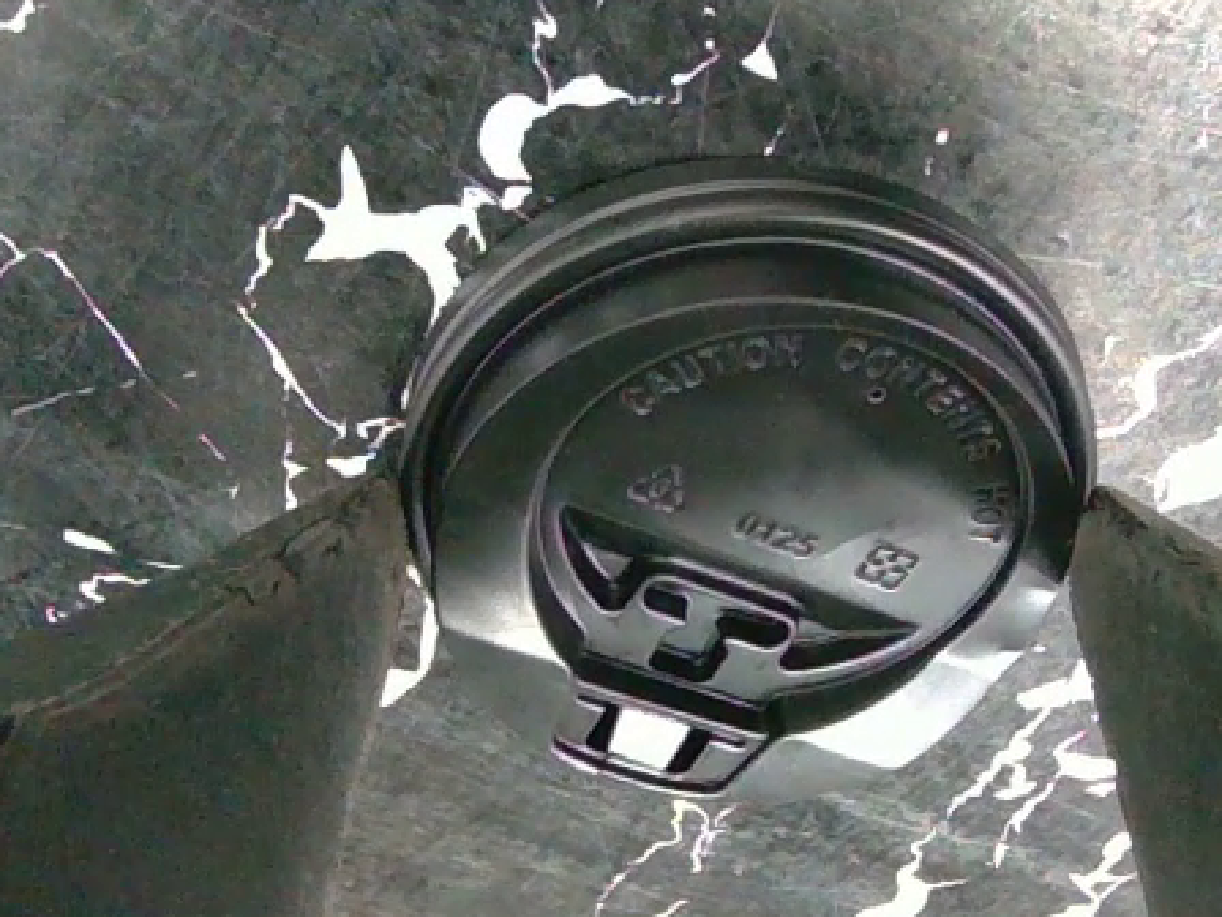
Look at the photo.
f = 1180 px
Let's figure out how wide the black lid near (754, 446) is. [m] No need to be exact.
About 0.08 m, judging by the image.
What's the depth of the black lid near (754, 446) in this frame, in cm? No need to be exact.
The camera is 13 cm from the black lid near (754, 446).
